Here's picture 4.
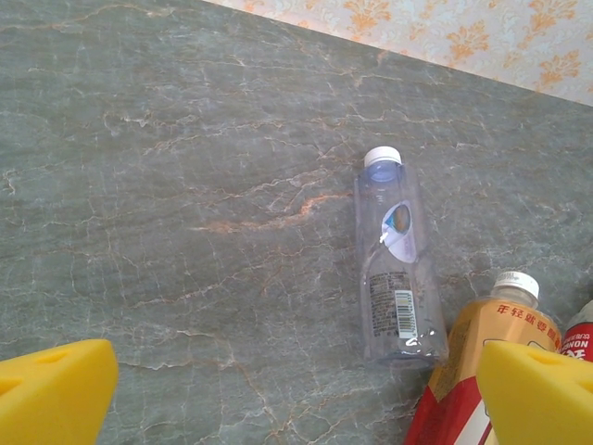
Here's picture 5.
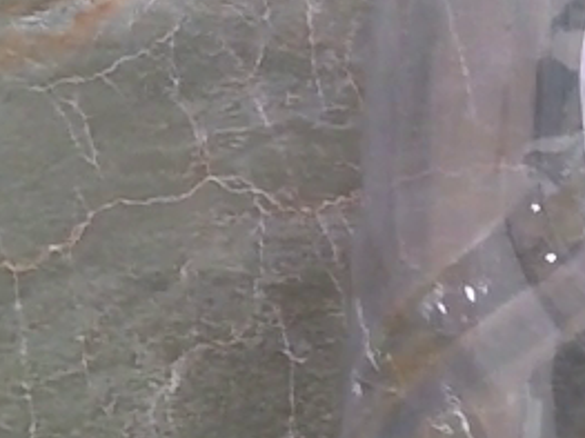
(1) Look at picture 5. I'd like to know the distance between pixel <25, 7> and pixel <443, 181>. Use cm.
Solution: 6.6 cm
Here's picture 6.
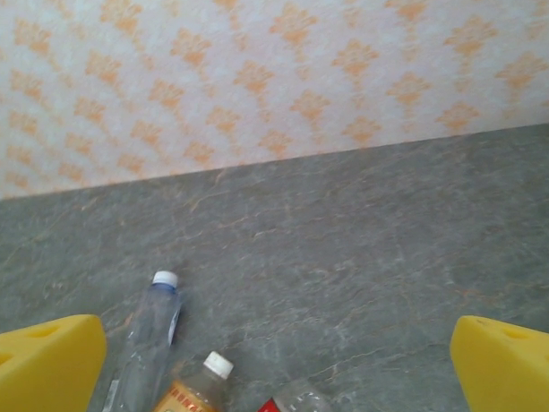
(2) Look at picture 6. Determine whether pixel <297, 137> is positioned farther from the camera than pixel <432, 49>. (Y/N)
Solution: Y
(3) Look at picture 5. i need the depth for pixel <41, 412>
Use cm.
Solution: 12.8 cm
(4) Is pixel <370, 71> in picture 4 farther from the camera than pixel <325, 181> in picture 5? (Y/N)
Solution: Y
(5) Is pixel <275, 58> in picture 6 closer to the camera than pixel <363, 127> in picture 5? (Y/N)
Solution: N
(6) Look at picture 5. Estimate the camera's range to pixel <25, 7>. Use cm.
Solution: 13.4 cm
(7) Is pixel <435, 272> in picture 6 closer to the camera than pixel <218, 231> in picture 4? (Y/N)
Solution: N
